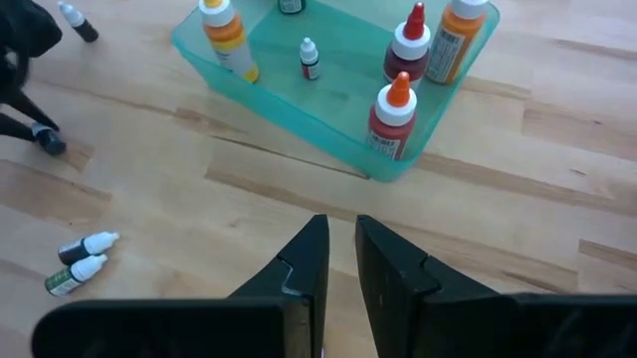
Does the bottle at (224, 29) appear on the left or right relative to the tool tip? left
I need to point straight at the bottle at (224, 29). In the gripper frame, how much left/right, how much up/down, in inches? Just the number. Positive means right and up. (-3.6, 3.1)
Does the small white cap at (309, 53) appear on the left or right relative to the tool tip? left
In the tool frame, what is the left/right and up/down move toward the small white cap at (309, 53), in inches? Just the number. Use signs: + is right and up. (-0.8, 2.3)
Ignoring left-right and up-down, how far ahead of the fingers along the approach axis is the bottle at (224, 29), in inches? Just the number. 8.3
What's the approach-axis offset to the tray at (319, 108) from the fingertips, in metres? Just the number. 0.245
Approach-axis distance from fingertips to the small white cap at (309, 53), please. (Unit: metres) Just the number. 0.243
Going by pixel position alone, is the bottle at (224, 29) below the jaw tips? no
